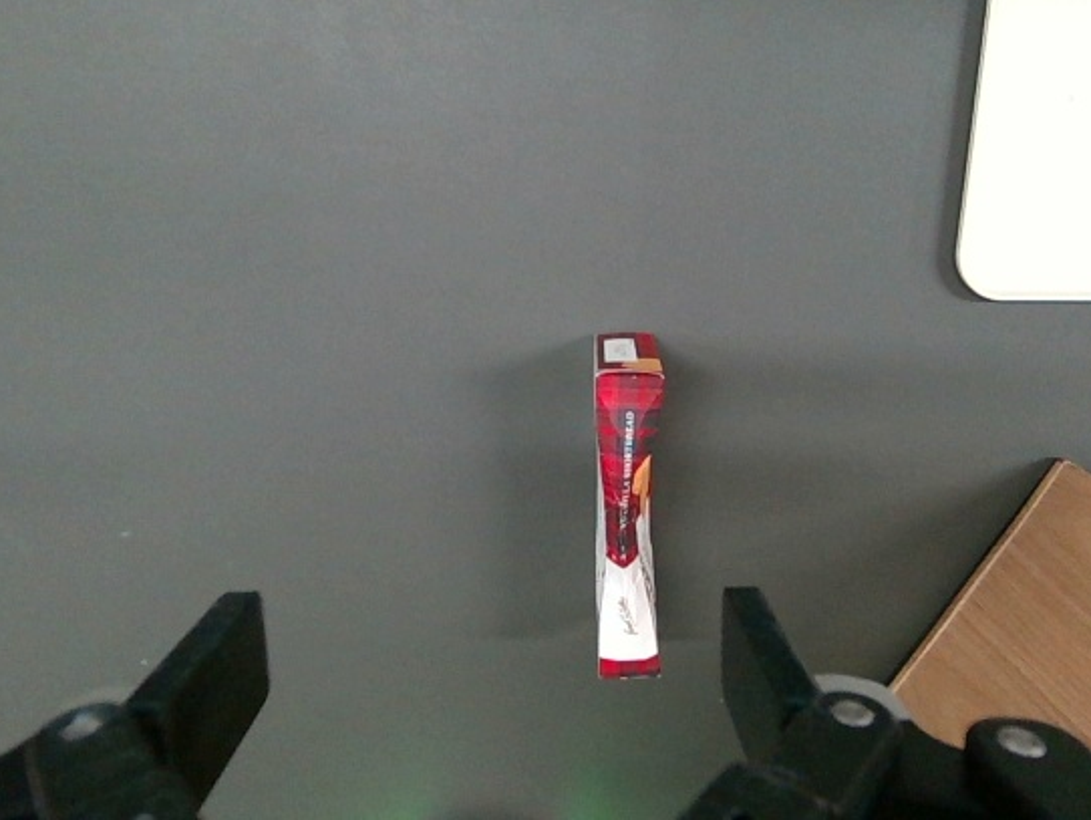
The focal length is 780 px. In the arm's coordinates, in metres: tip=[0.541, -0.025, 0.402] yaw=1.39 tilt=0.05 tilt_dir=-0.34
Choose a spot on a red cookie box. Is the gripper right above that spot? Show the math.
Red cookie box: at (629, 510)
Spot straight below the gripper: (528, 301)
Offset right in the image: about 0.061 m
Offset up in the image: about -0.111 m
Image right, in the arm's axes = (cos(yaw), sin(yaw)) = (cos(1.39), sin(1.39)) = (0.180, 0.984)
Image up, in the arm's axes = (-sin(yaw), cos(yaw)) = (-0.984, 0.180)
Move = offset right * image right + offset up * image up = 0.061 * (0.180, 0.984) + (-0.111) * (-0.984, 0.180) = (0.120, 0.040) m
New position = tip + move = (0.541, -0.025) + (0.120, 0.040) = (0.661, 0.015) m
Length of the move = sqrt(0.120^2 + 0.040^2) = 0.126 m
Lined up (within 0.02 m)? 0.126 >= 0.02, so no
